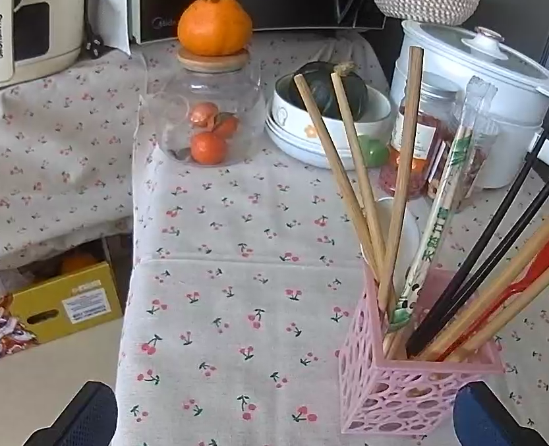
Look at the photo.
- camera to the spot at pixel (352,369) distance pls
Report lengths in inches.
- 9.8 inches
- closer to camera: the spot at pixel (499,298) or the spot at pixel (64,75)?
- the spot at pixel (499,298)
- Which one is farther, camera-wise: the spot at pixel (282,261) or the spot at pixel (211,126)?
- the spot at pixel (211,126)
